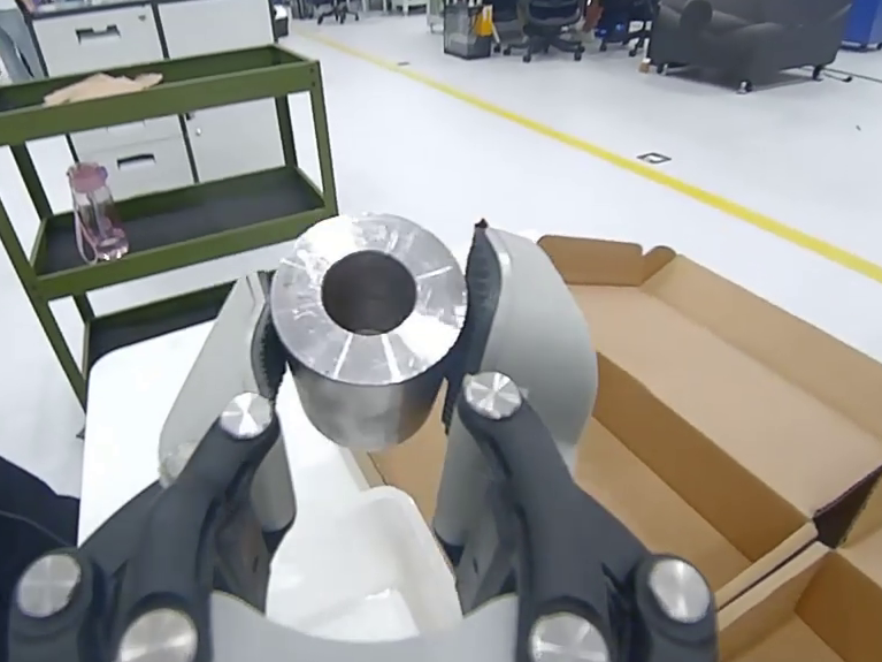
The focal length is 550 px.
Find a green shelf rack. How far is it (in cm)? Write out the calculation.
Location: (205, 83)
Edges: (8, 256), (309, 59)
Span in the image = sqrt((309 - 8)**2 + (256 - 59)**2) = 360 px
True span ~ 66.2 cm
Depth = focal length * true span / span in the image = 550 * 66.2 / 360 = 101.1 cm
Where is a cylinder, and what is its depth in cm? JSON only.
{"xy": [378, 358], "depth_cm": 10.6}
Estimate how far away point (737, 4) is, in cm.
287.3
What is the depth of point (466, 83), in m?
3.605
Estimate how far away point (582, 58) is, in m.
3.982
